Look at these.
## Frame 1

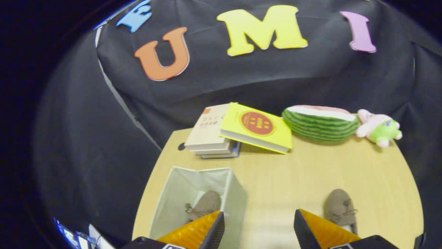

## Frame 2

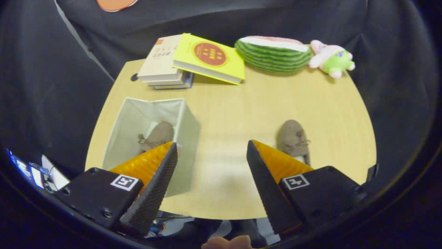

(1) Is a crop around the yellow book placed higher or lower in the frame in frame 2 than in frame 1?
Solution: higher
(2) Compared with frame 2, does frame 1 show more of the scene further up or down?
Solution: up
